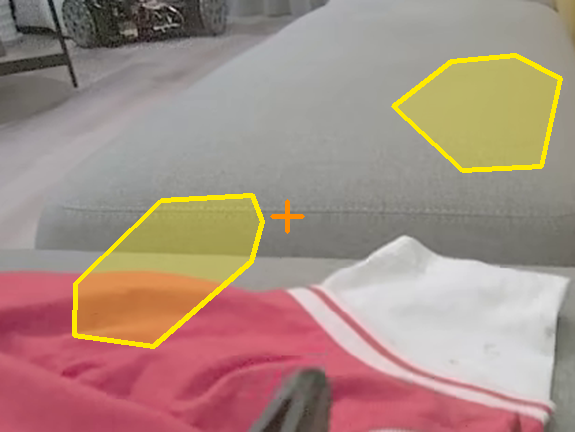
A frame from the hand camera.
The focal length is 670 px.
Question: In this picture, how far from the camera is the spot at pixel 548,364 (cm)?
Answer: 27.4 cm.

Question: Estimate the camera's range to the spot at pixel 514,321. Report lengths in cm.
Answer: 29.7 cm.

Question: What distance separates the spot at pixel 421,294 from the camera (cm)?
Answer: 32.7 cm.

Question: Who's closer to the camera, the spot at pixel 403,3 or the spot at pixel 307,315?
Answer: The spot at pixel 307,315.

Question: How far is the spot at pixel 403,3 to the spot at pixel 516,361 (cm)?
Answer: 119.4 cm.

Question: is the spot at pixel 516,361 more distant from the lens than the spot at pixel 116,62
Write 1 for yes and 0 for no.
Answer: 0

